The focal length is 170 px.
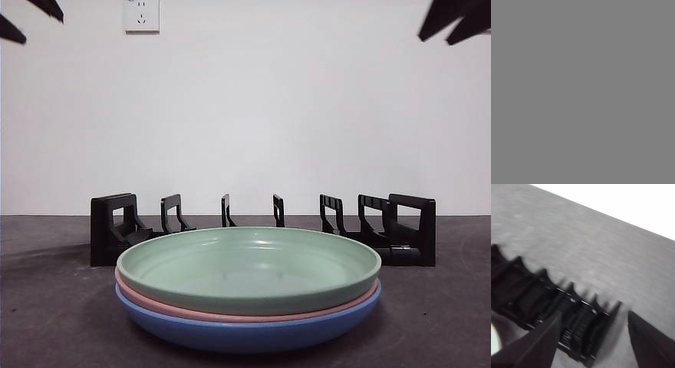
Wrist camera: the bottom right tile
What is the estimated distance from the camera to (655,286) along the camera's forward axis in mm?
453

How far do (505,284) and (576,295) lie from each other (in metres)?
0.149

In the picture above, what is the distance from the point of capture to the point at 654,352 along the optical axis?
0.076 metres

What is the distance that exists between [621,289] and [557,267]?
0.184m

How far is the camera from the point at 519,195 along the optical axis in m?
0.689

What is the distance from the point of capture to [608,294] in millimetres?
433

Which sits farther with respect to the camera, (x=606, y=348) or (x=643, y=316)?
(x=643, y=316)

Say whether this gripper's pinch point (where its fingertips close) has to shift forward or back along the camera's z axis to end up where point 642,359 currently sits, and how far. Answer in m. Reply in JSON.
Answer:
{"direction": "back", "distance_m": 0.031}

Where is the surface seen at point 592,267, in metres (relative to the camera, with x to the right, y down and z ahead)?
(0.025, -0.024, 0.485)

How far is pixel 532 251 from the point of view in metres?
0.510

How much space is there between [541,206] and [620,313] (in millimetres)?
494

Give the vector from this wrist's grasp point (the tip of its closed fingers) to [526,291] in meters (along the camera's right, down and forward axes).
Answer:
(-0.120, 0.001, 0.226)

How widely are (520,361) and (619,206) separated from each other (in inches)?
24.78

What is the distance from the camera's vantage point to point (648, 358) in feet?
0.273

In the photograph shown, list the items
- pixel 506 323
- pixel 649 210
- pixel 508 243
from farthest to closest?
1. pixel 649 210
2. pixel 508 243
3. pixel 506 323

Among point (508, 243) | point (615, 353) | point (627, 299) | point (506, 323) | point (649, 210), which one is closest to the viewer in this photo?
point (615, 353)

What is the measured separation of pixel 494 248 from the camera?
17.19 inches

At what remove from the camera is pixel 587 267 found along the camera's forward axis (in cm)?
48.3

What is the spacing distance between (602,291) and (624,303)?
0.204 ft

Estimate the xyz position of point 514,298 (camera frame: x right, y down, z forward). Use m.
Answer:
(-0.125, 0.041, 0.326)

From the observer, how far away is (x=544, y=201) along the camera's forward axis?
67.8cm

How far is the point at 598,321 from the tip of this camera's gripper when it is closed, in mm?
260

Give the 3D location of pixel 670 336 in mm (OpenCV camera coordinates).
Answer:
(192, 132, 372)

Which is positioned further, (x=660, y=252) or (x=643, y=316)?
(x=660, y=252)

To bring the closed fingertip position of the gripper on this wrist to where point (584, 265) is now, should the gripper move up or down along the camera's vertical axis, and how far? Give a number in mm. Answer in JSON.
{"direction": "up", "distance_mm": 58}

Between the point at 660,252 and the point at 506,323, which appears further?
the point at 660,252

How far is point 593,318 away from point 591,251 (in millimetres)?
230
